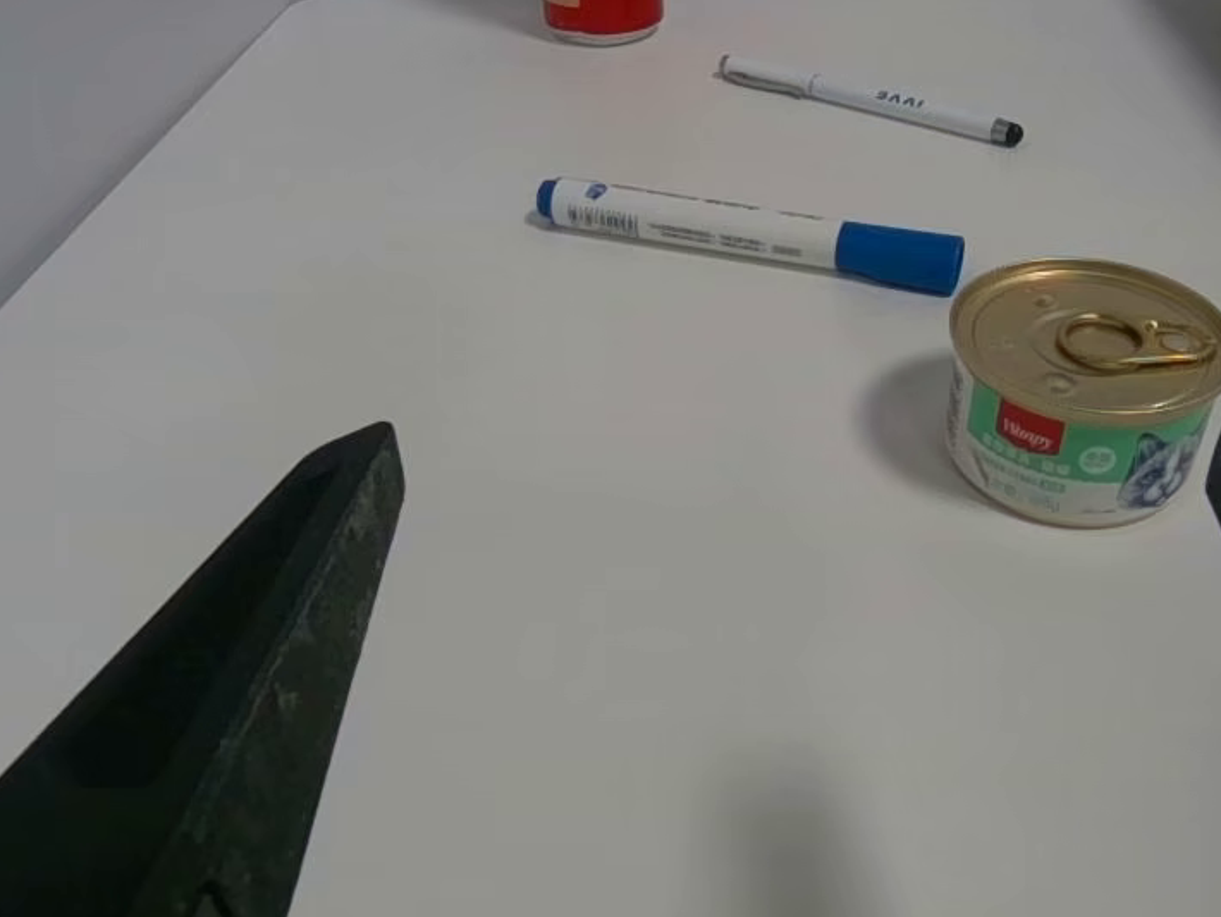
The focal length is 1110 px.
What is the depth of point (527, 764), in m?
0.219
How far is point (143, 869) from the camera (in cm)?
6.7
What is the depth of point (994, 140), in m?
0.418
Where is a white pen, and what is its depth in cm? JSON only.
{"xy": [895, 104], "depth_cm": 43.4}
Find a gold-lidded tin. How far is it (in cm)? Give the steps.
Location: (1094, 348)
Edge pixels: (951, 389), (1214, 397)
Apparent size = √((1214 − 951)² + (397 − 389)²) = 263 px
True size ≈ 5.7 cm
Depth = focal length × true size ÷ apparent size = 1110 × 5.7 ÷ 263 = 24.1 cm
